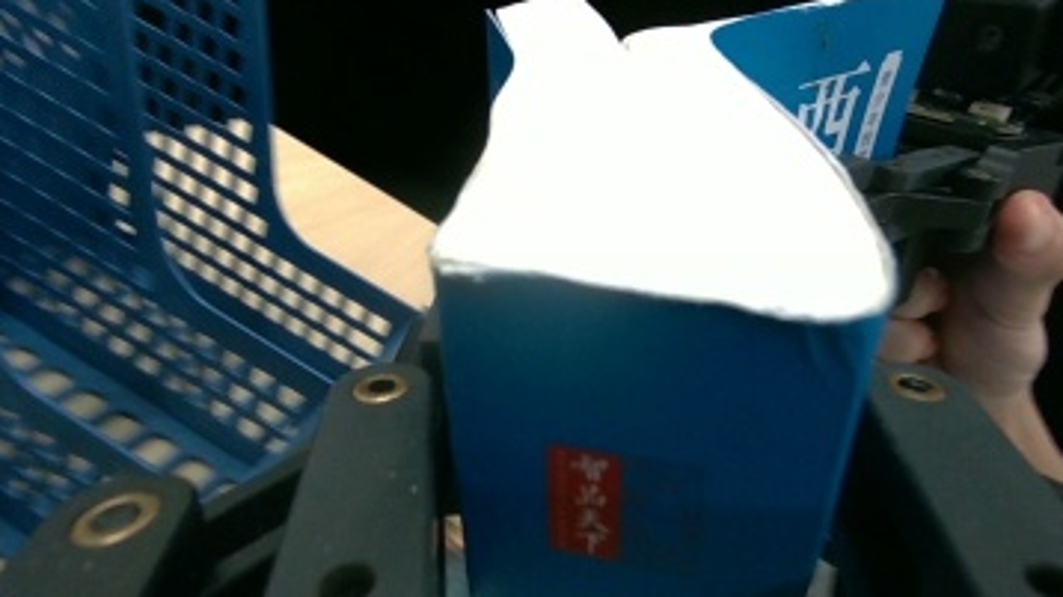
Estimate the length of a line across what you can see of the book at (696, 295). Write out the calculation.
Physical size: about 4.0 cm
Opposite edges: (437, 295), (892, 295)
Size in pixels = 892 - 437 = 455 px
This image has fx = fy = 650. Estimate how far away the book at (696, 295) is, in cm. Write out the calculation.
Distance = focal length * physical size / size in pixels = 650 * 4.0 / 455 = 5.7 cm
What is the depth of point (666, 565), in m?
0.073
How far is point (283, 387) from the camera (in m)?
0.349
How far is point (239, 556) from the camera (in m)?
0.069
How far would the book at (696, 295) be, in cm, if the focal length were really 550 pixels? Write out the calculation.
Distance = focal length * physical size / size in pixels = 550 * 4.0 / 455 = 4.8 cm
